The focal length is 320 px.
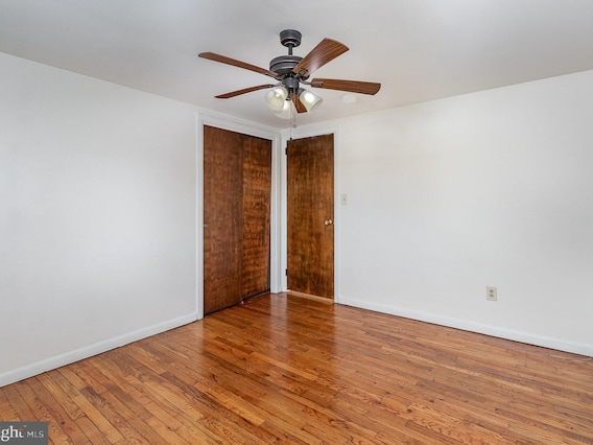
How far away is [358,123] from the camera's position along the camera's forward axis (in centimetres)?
361

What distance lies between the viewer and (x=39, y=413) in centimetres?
193

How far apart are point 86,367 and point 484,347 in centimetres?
315

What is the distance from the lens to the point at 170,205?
3174 mm

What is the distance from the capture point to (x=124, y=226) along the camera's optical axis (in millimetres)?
2842

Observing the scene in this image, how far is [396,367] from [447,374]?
1.15 feet

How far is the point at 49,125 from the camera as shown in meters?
2.40

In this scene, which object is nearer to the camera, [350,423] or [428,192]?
[350,423]

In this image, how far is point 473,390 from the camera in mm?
2016

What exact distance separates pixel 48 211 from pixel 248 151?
2149mm

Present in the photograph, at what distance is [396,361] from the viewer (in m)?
2.40

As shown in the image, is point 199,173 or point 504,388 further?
point 199,173

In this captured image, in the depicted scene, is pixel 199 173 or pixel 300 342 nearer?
pixel 300 342

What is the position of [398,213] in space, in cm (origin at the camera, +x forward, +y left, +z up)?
(336, -109, 9)

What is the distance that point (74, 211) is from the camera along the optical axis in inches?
99.9

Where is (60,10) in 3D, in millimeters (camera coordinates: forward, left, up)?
(1718, 1227, 1101)

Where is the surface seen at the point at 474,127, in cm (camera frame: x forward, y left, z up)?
(286, -164, 87)

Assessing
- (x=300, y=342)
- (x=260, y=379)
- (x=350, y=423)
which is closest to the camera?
(x=350, y=423)

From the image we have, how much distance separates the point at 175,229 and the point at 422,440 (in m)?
2.67

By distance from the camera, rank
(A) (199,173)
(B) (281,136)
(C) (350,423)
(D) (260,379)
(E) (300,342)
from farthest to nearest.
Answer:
(B) (281,136)
(A) (199,173)
(E) (300,342)
(D) (260,379)
(C) (350,423)

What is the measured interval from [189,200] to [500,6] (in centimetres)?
289

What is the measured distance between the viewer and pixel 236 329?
311 centimetres

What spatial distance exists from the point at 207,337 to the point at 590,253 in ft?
10.6
